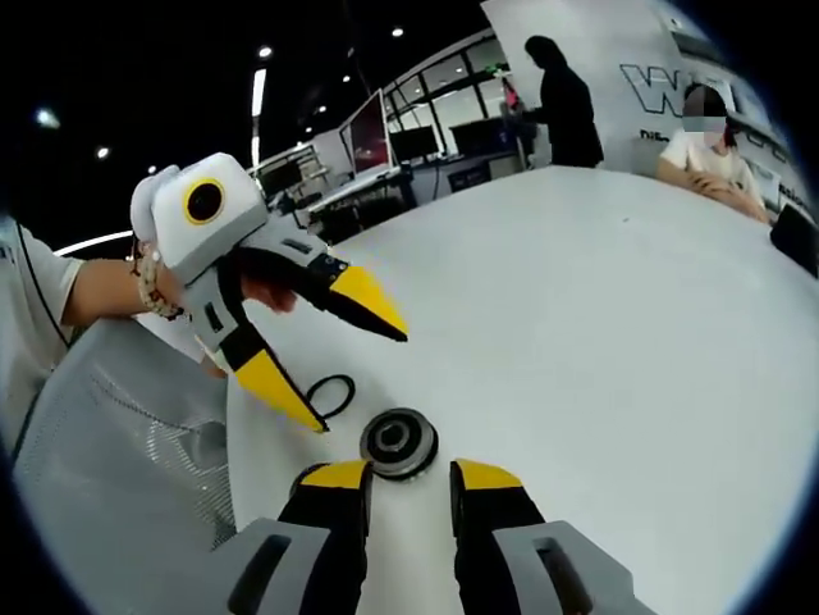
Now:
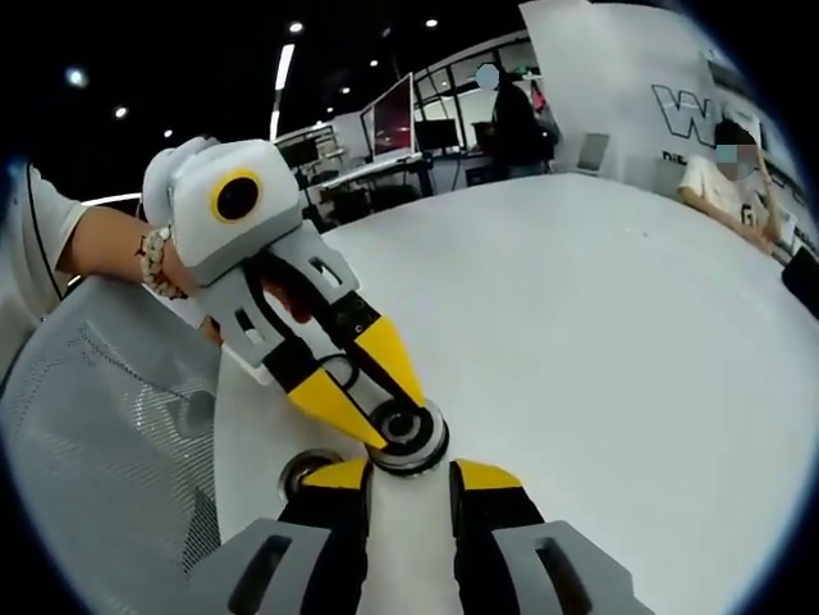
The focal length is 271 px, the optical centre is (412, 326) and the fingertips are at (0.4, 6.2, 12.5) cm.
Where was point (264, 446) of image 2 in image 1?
[274, 465]
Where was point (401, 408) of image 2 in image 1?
[393, 418]
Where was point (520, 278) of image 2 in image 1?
[503, 281]
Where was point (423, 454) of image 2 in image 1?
[415, 459]
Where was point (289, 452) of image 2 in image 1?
[297, 468]
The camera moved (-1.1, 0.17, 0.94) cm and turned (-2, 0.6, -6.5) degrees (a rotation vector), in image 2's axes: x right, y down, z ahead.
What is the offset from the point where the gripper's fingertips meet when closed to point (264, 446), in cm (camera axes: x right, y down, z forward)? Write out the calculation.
In image 1: (274, 465)
Lens distortion: too large to triangulate
Depth ≈ 14.5 cm
Right of the camera ≈ -9.7 cm
Down from the camera ≈ 7.8 cm
From the fingertips = (right, down, depth) - fingertips = (-9.7, 7.8, 14.5) - (0.4, 6.2, 12.5) = (-10.1, 1.6, 2.0) cm
If I closed now, would that point be between the fingertips? no
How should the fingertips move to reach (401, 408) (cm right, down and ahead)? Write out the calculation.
In image 1: (393, 418)
Lens distortion: small
Corrected for the turn = (393, 418) rotated by (2, -0.6, 6.5) degrees = (381, 405)
Disparity in x = 381 - 401 = -20 px
Pixels from centre = 381 - 412 = -31 px
Depth = (focal length * move right - pixels from centre * move ahead) / disparity = (271 * (-1.1) - (-31) * 0.94) / (-20) = (-298.1 - (-29.14)) / (-20) = -268.96 / (-20) = 13.4 cm
Right of the camera ≈ -0.6 cm
Down from the camera ≈ 4.2 cm
From the fingertips = (right, down, depth) - fingertips = (-0.6, 4.2, 13.4) - (0.4, 6.2, 12.5) = (-1.0, -2.0, 0.9) cm
If I closed now, would that point be between the fingertips? no
